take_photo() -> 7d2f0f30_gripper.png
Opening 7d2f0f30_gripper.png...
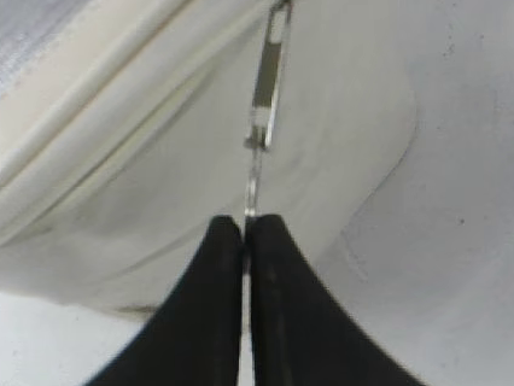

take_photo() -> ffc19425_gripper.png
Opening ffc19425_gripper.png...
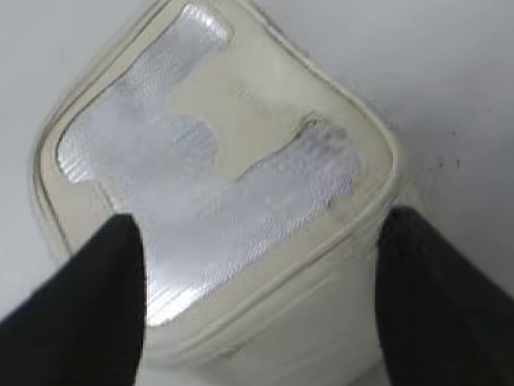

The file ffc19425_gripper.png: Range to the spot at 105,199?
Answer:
31.5 centimeters
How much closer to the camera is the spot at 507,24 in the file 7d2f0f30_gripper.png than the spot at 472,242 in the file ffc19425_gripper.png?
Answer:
11.6 centimeters
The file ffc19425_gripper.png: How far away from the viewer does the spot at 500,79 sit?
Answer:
37.8 centimeters
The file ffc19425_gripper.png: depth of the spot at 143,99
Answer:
33.4 centimeters
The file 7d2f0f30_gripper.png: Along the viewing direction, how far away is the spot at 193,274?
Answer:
9.6 centimeters
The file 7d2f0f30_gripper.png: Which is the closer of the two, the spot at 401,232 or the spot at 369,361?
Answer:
The spot at 369,361
